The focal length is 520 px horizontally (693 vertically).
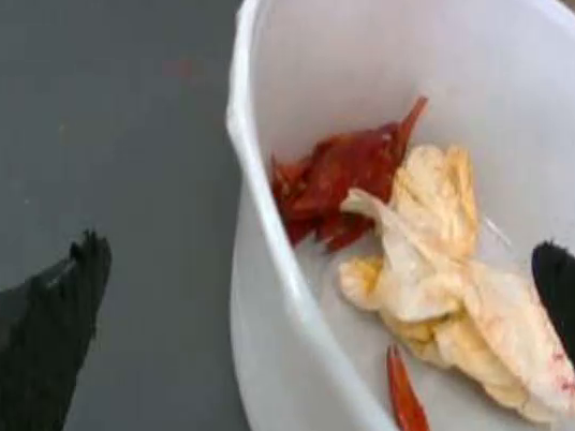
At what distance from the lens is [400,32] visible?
0.888 feet

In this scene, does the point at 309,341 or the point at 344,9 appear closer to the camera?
the point at 309,341

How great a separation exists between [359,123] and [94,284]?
19.8cm

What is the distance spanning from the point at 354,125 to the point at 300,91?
0.165 ft

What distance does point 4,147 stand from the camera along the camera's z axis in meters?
0.222

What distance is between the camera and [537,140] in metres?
0.276

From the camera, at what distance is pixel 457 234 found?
0.273 metres

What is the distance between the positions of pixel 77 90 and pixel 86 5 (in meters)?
0.046

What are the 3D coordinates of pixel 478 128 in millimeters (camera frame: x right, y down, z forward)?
(106, -36, 291)

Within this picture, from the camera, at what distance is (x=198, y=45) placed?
28.7 cm

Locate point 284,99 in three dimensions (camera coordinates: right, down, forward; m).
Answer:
(-0.001, -0.039, 0.237)

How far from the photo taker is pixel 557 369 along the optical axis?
22.8 centimetres

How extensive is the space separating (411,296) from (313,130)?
0.080m

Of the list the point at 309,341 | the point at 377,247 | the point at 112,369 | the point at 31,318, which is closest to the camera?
the point at 31,318

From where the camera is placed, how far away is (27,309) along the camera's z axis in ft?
0.292

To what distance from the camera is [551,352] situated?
0.231 metres

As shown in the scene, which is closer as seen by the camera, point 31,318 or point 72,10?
point 31,318

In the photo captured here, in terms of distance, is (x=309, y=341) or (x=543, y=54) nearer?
(x=309, y=341)

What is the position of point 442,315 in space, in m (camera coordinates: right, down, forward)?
(0.071, 0.034, 0.237)

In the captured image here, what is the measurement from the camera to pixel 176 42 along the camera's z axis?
28.2cm

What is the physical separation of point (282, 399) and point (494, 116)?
19.0 centimetres

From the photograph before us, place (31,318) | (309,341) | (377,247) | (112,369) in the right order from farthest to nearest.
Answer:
(377,247), (112,369), (309,341), (31,318)

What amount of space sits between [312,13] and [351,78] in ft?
0.156
